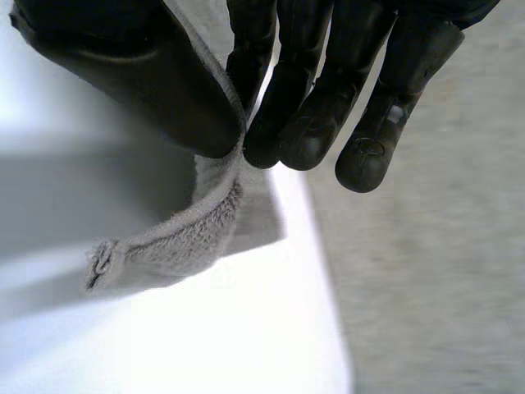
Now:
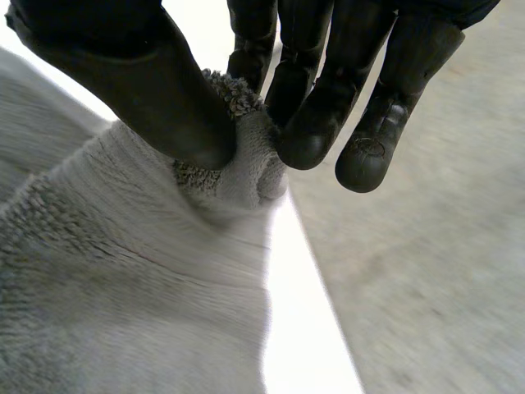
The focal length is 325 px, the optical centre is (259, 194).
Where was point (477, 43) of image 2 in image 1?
out of view
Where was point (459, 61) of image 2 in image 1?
out of view
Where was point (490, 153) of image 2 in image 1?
out of view
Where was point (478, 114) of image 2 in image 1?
out of view
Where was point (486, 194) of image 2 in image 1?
out of view
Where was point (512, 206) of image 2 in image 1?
out of view
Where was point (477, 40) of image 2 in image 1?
out of view
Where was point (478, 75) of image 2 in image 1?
out of view
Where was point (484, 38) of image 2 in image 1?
out of view
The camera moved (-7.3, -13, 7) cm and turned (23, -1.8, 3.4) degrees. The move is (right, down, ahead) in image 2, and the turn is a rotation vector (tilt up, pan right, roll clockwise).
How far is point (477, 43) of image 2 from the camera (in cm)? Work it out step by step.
Match in image 1: out of view, so can't triangulate
Depth by eye ≈ 61.0 cm
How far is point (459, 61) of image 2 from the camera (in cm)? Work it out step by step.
Match in image 1: out of view, so can't triangulate
Depth by eye ≈ 61.8 cm
